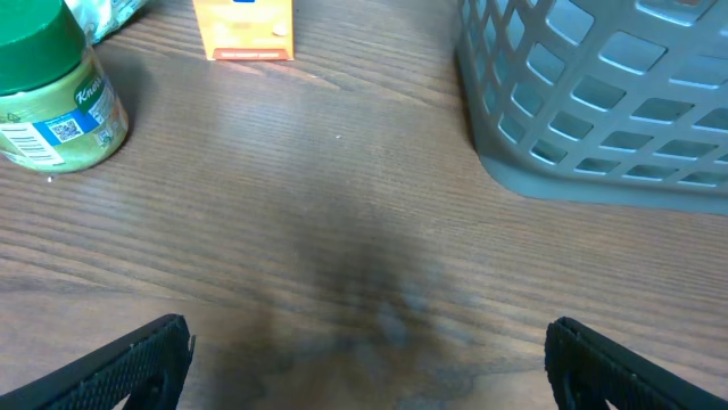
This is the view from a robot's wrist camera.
(1) Would a rightward sideways sweep of the gripper, in the camera's view, be the direction that could clip the green-lidded jar?
Solution: no
(2) If the goal is to get the green-lidded jar farther from the photo's vertical midline, should I tap its right or left side?
Solution: right
